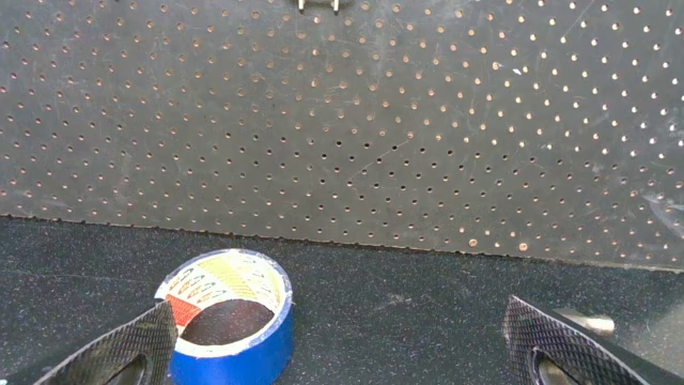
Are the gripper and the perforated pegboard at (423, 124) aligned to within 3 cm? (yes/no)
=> No.
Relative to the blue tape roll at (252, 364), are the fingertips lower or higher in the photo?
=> The fingertips are higher in the photo.
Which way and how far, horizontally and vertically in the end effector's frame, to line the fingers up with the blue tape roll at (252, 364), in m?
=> Move 0.054 m left and 0.114 m down.
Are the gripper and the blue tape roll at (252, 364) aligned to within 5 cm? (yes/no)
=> No.
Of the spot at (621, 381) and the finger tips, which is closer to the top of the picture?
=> The finger tips are nearer the top of the picture than the spot at (621, 381).
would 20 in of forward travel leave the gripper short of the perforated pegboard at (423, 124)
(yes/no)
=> No.
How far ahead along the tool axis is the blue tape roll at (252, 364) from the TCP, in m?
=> Roughly 0.062 m ahead of the tips.
